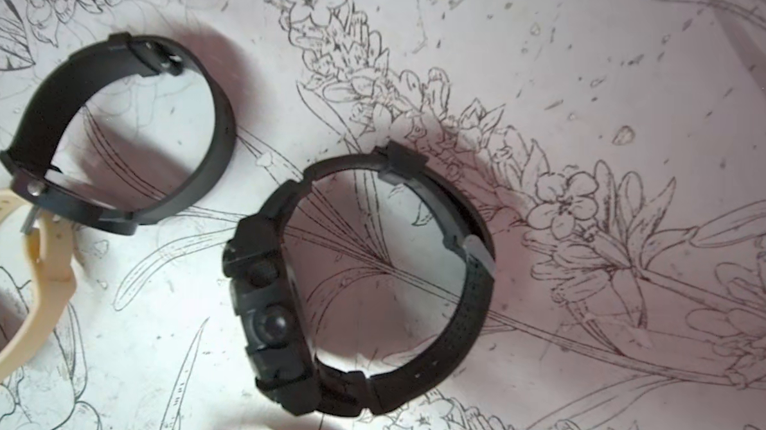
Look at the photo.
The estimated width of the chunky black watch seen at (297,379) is 7.6 centimetres.
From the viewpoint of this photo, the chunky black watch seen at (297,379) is 11.7 centimetres away.
